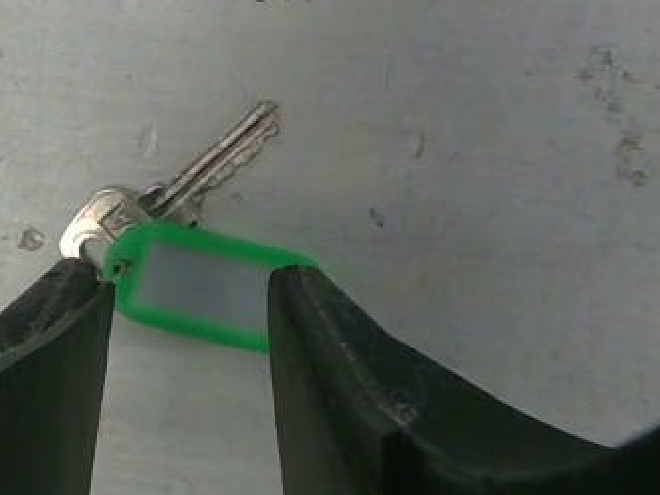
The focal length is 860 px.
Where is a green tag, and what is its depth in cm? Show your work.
Location: (217, 256)
Endpoints: (192, 334), (217, 234)
Apparent size = √((217 - 192)² + (334 - 234)²) = 103 px
Physical size ≈ 2.2 cm
Distance = focal length × physical size / apparent size = 860 × 2.2 / 103 = 18.4 cm
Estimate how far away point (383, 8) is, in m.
0.17
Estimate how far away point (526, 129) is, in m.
0.17
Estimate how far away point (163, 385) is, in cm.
18.6
